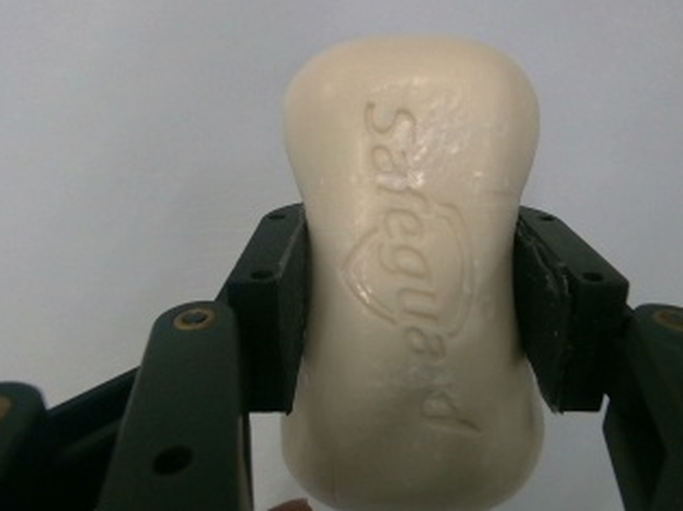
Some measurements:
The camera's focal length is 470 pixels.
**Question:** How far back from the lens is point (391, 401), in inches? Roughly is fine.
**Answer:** Close to 3 inches.

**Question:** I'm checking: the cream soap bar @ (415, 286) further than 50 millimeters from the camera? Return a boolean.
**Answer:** True

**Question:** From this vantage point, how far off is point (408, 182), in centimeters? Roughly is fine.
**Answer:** Roughly 8 centimeters from the viewpoint.

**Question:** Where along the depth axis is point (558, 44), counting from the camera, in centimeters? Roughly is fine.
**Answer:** Maybe 16 centimeters.

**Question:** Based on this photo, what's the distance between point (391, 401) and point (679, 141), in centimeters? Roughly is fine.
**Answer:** It's about 14 centimeters.

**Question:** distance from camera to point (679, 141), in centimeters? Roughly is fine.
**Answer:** Depth: 15 centimeters.

